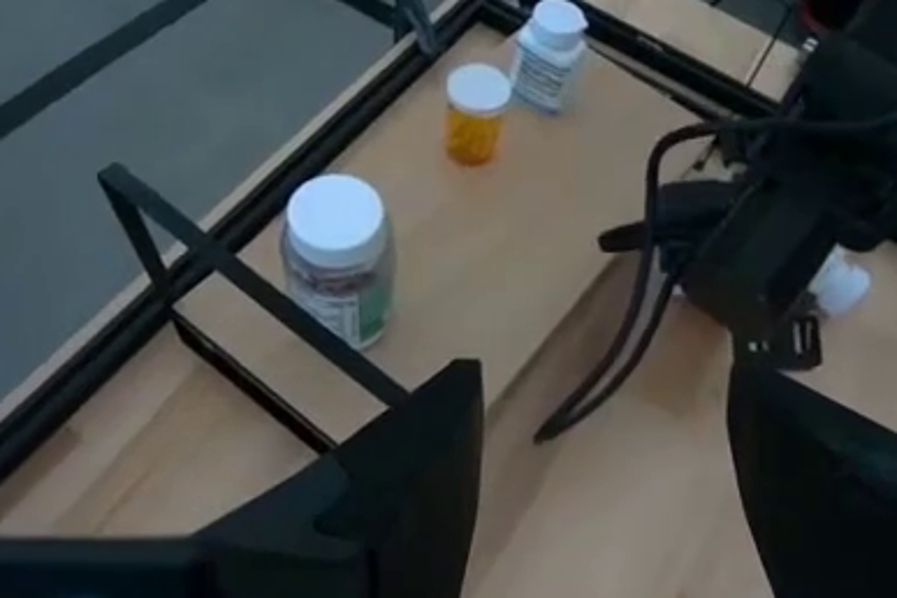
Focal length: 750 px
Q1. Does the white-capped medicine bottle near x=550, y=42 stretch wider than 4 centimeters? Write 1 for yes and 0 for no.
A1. 1

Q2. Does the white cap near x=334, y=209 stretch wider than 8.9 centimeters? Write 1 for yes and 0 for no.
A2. 0

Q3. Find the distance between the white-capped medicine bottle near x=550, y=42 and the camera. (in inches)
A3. 22.4 inches

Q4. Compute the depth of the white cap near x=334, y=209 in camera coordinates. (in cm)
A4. 39.9 centimeters

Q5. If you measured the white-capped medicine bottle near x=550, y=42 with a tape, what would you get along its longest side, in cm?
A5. 8.6 centimeters

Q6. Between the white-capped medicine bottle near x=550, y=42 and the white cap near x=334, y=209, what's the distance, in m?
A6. 0.250 meters

